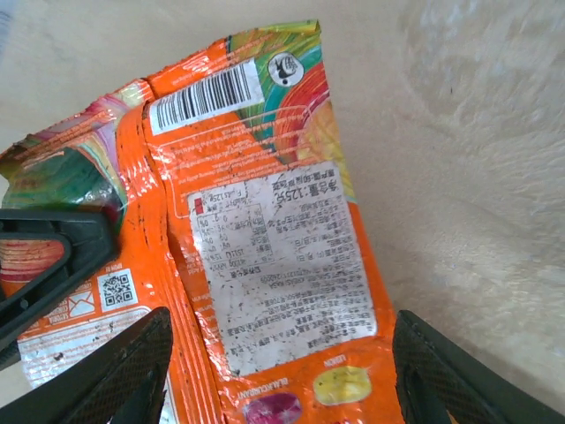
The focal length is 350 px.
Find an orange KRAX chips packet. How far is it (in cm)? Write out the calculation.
Pixel: (269, 243)
Endpoints: (178, 264), (360, 217)
Apparent span = √((360 - 178)² + (264 - 217)²) = 188 px
True span ≈ 5.7 cm
Depth = focal length · true span / apparent span = 350 · 5.7 / 188 = 10.6 cm
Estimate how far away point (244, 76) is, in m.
0.104
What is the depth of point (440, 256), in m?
0.139
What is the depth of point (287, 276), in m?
0.105
